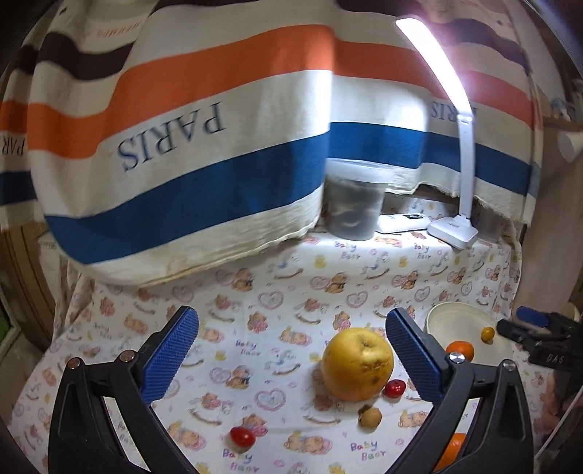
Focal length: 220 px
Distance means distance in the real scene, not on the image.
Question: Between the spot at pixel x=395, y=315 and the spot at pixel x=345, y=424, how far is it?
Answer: 18.8cm

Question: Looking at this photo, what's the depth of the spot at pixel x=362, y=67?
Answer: 24.7cm

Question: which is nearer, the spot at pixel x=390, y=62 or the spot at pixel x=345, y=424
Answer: the spot at pixel x=345, y=424

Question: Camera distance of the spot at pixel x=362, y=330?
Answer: 24.4cm

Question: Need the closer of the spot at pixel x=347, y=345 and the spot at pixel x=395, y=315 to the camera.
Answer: the spot at pixel x=395, y=315

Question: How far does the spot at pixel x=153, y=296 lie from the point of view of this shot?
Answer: 29.2cm

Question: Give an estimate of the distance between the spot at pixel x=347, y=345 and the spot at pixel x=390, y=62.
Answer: 39.7cm

